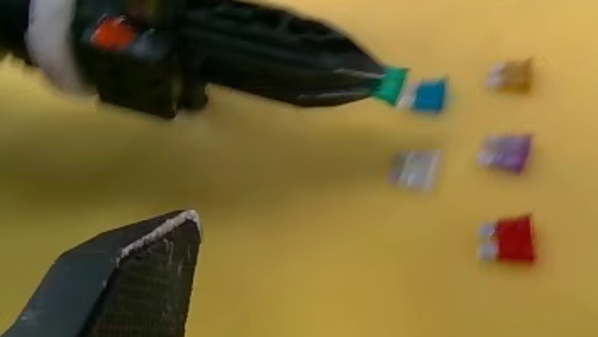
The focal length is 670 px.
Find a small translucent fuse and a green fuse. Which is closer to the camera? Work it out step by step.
Small translucent fuse: pixel (509, 236), depth ≈ 23.4 cm
Green fuse: pixel (392, 83), depth ≈ 25.8 cm
Comparison: 23.4 < 25.8
Closer: small translucent fuse
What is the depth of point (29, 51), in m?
0.247
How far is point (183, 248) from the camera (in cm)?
9.7
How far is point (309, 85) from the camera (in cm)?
25.0
